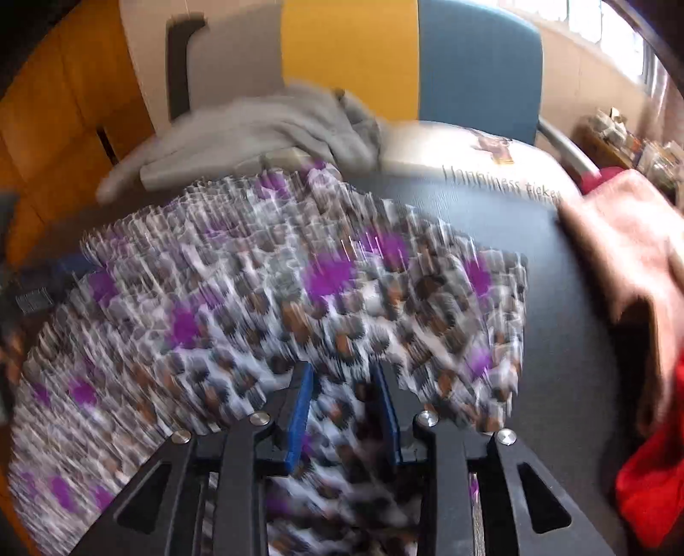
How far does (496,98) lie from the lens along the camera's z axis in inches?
18.72

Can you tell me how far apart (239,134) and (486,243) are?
542mm

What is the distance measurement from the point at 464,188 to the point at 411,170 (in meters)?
0.236

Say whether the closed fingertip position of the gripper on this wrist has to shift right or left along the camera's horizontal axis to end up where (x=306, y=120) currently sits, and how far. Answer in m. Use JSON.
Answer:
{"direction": "left", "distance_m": 0.073}

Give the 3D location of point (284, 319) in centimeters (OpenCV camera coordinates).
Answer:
(-3.4, 1.3, 16.4)

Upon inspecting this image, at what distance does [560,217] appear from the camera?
0.211 meters

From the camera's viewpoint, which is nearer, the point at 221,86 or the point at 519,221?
the point at 519,221

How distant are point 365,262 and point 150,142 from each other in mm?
845

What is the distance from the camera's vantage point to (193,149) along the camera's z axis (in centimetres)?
48.6

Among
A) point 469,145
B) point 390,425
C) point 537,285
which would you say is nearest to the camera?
point 390,425

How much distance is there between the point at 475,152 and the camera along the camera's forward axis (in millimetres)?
431

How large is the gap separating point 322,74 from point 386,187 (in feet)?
1.865

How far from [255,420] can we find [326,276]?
0.124m

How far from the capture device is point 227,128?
1.593 ft

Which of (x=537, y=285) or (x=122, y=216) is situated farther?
(x=122, y=216)

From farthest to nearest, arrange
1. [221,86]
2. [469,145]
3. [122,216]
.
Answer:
[221,86], [469,145], [122,216]

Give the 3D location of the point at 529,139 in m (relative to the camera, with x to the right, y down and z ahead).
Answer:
(0.560, -0.469, 0.526)

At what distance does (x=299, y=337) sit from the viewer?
0.512 ft

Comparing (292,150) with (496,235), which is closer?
(496,235)

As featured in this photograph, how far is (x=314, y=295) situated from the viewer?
17.5cm

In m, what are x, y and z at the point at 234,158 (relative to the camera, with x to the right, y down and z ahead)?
(-0.221, -0.296, 0.471)

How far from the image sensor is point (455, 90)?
0.494 meters

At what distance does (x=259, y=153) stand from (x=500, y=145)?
1.753ft

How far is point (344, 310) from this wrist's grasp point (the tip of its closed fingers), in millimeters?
47

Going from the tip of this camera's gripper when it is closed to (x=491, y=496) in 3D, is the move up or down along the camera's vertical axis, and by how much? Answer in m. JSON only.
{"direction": "down", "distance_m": 0.022}

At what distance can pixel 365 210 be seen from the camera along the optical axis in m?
0.222

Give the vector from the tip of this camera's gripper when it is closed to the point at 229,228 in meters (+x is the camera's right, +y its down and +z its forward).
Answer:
(-0.104, -0.102, 0.098)
